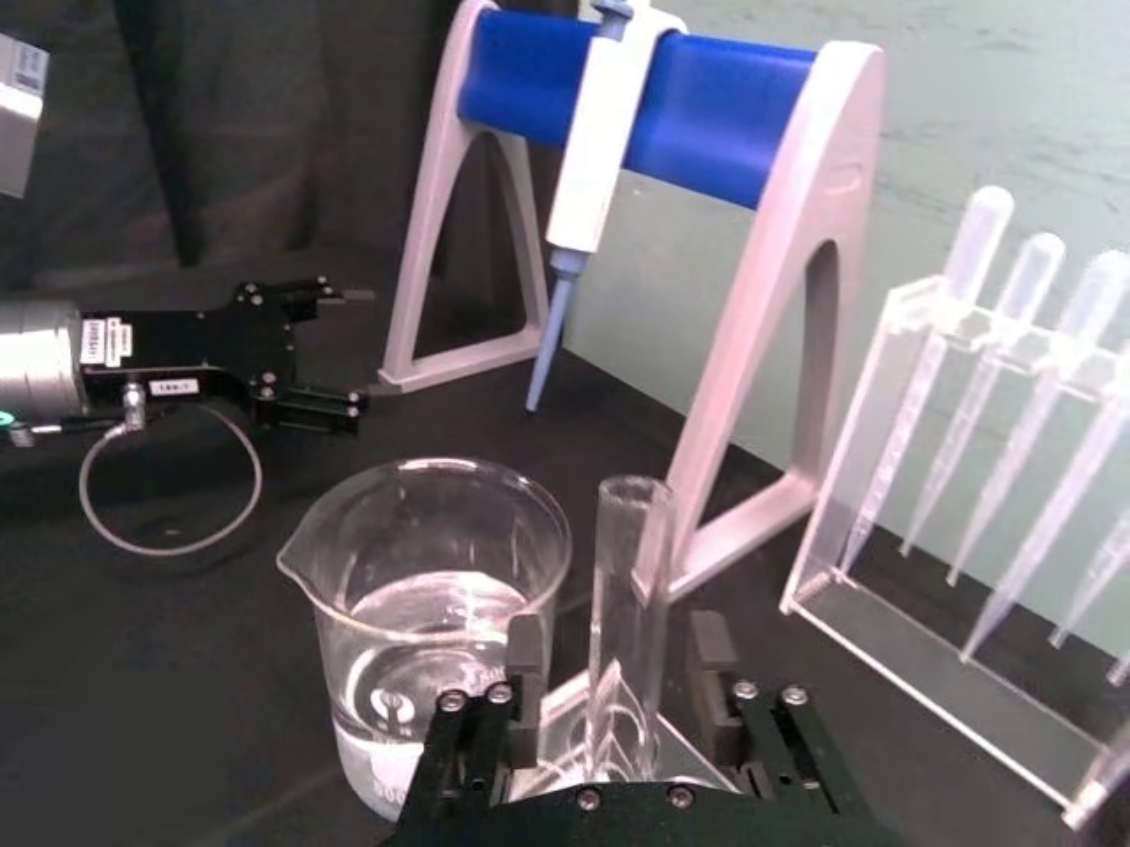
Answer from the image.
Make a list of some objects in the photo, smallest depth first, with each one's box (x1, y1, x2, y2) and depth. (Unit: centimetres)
1. plastic transfer pipette: [948, 251, 1130, 584], 25.5 cm
2. plastic transfer pipette: [962, 346, 1130, 660], 25.9 cm
3. plastic transfer pipette: [902, 233, 1065, 556], 25.9 cm
4. plastic transfer pipette: [840, 187, 1015, 573], 26.6 cm
5. glass beaker: [277, 459, 572, 819], 30.3 cm
6. white and blue micropipette: [526, 0, 687, 411], 33.3 cm

